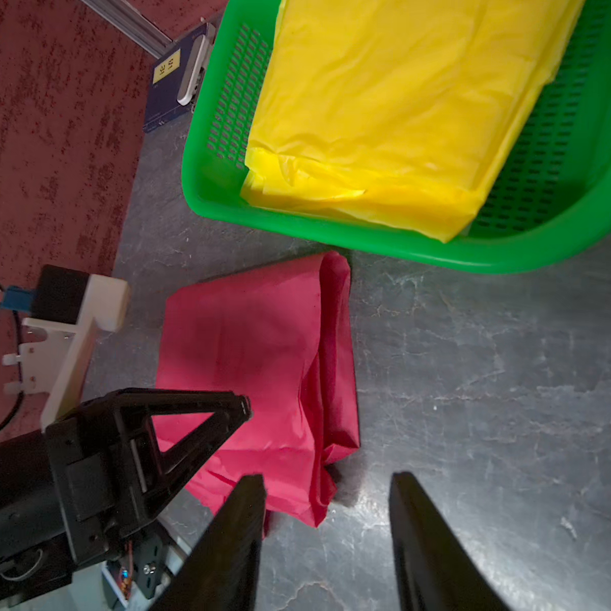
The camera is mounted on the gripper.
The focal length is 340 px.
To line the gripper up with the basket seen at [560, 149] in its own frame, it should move 16.4 cm to the right and 7.0 cm up.
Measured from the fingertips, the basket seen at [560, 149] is 26.5 cm away.
